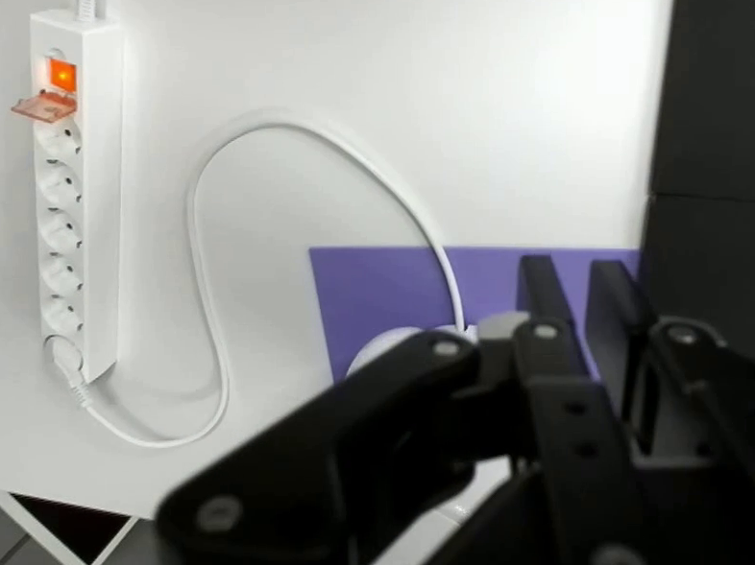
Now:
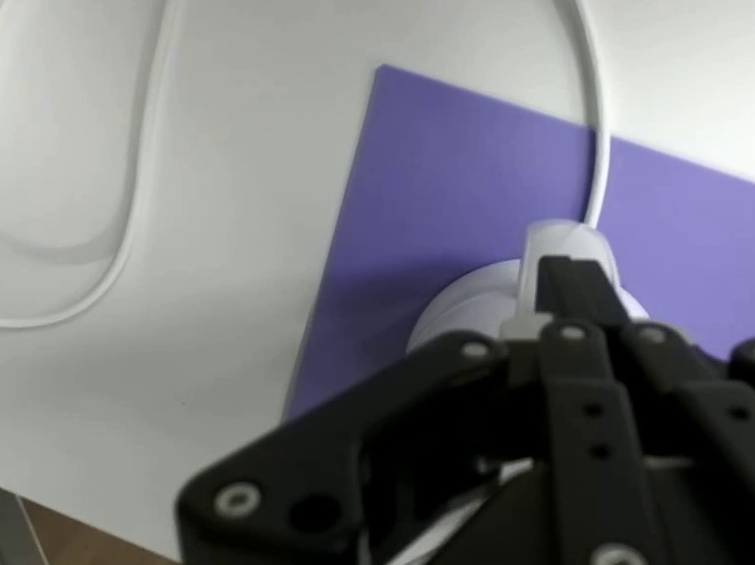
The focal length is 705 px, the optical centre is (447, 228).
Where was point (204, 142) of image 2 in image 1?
[240, 314]
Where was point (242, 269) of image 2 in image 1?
[288, 376]
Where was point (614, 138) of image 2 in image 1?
[445, 248]
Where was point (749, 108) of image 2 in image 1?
[512, 209]
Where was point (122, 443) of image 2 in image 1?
hidden
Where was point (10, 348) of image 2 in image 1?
[191, 453]
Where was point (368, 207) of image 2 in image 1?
[337, 324]
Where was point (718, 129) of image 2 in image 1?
[501, 226]
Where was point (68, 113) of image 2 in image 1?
[170, 319]
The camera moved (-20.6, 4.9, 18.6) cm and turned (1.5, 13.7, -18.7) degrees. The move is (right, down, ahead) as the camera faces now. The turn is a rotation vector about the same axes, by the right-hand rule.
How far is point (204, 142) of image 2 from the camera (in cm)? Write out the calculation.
In image 1: (240, 314)
Lens distortion: small
With the camera's turn undone = (240, 314) rotated by (-1.5, -13.7, 18.7) degrees = (18, 235)
Shift in x = 18 − 204 = -186 px
Pixels from centre = 18 − 447 = -429 px
Depth = (focal length × move right − pixels from centre × move ahead) ÷ shift = (705 × (-20.6) − (-429) × 18.6) ÷ (-186) = (-14523 − (-7979.4)) ÷ (-186) = -6543.6 ÷ (-186) = 35.2 cm
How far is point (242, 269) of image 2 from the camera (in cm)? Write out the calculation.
In image 1: (288, 376)
Lens distortion: small
With the camera's turn undone = (288, 376) rotated by (-1.5, -13.7, 18.7) degrees = (50, 316)
Shift in x = 50 − 242 = -192 px
Pixels from centre = 50 − 447 = -397 px
Depth = (focal length × move right − pixels from centre × move ahead) ÷ shift = (705 × (-20.6) − (-397) × 18.6) ÷ (-192) = (-14523 − (-7384.2)) ÷ (-192) = -7138.8 ÷ (-192) = 37.2 cm
